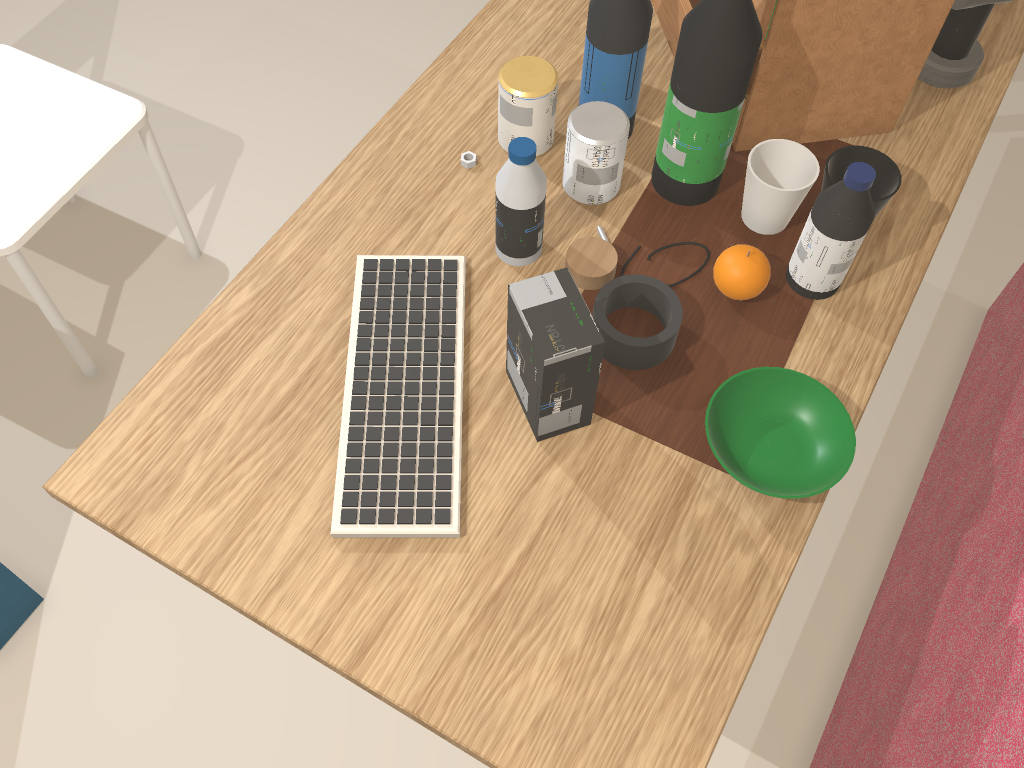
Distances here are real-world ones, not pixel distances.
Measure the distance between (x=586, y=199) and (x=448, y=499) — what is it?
44.3 cm

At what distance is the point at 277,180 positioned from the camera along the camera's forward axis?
2.47 meters

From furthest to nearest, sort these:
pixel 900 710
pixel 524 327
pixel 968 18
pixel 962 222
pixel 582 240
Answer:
pixel 962 222 → pixel 900 710 → pixel 968 18 → pixel 582 240 → pixel 524 327

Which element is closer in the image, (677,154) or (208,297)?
(677,154)

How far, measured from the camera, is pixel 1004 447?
151.1 cm

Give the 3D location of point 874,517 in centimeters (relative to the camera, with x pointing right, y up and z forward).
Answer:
(75.4, -27.8, 201.3)

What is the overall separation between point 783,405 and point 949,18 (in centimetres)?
62.6

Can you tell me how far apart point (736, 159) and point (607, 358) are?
1.205 feet

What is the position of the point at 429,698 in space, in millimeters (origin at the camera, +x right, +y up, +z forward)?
(-77, -294, 905)

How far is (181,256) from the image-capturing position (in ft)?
7.66

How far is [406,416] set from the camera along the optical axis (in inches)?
41.03

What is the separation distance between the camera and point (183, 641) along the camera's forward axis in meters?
1.85

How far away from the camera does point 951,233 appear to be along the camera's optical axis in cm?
241.8

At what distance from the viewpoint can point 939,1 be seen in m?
1.12

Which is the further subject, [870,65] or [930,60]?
[930,60]

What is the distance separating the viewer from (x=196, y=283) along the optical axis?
2294 mm

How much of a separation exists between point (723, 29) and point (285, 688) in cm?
139.0
